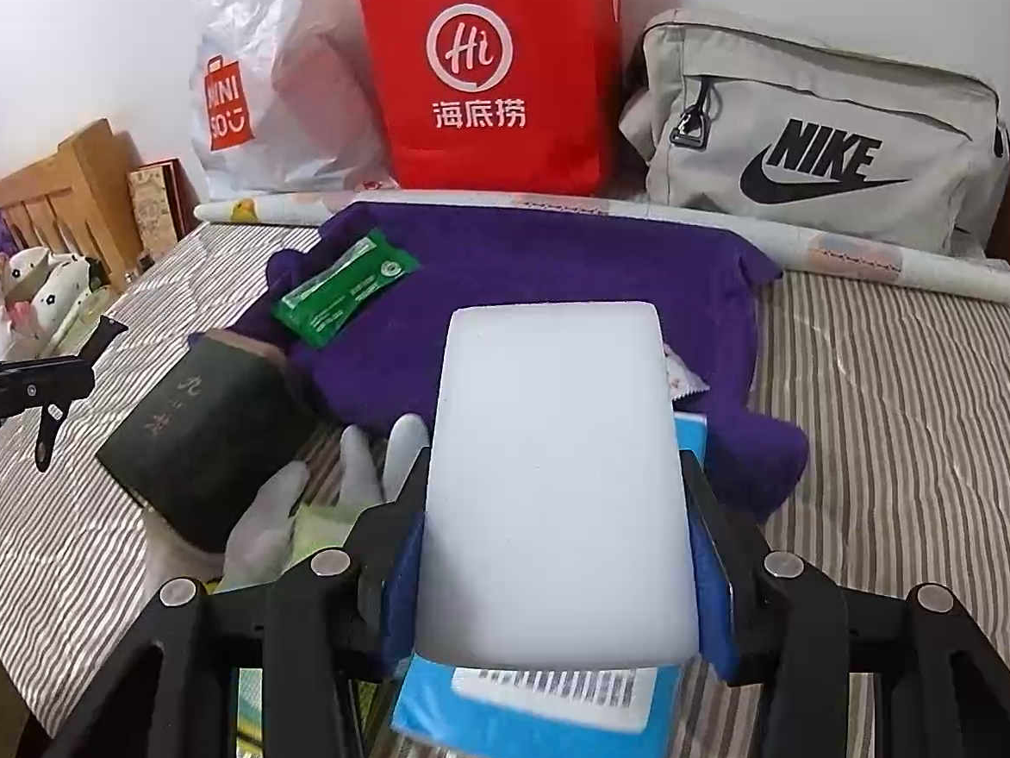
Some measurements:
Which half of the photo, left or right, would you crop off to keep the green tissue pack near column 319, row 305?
right
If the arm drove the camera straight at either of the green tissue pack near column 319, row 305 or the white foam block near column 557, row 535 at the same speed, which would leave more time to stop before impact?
the green tissue pack
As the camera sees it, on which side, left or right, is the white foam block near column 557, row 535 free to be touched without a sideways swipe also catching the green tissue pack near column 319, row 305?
right
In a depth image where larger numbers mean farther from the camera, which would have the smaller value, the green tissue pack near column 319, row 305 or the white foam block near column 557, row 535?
the white foam block
